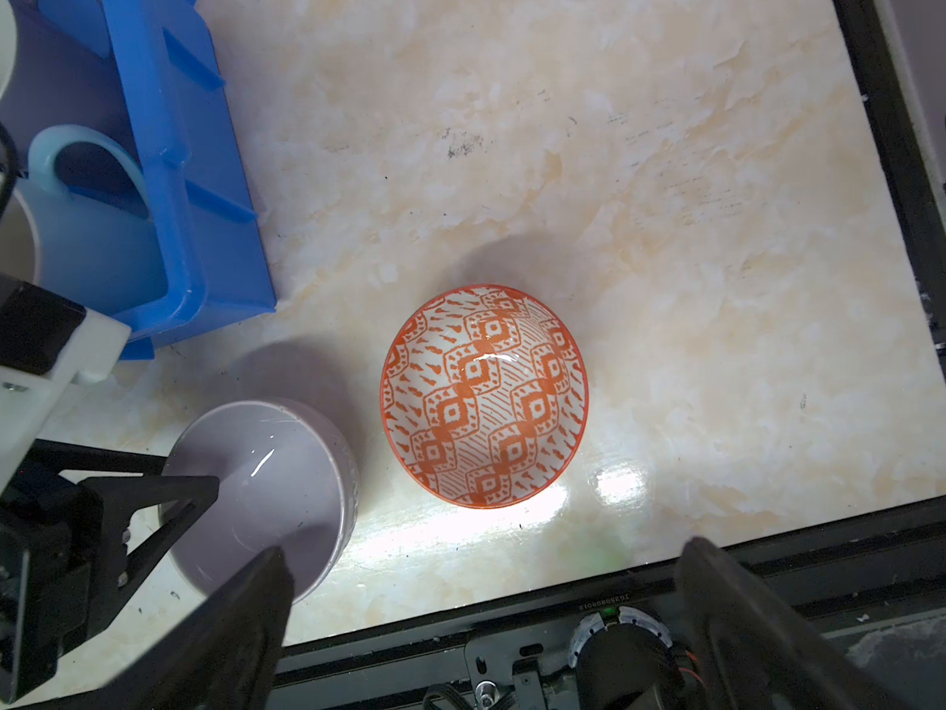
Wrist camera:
> Does the hand's line of travel pass the orange-white patterned bowl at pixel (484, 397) at a distance of 3 centimetres or less? Return JSON.
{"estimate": false}
> From the fingertips, how far forward (along the gripper axis) is the orange-white patterned bowl (cm)? Round it. Return JSON.
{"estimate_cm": 16}
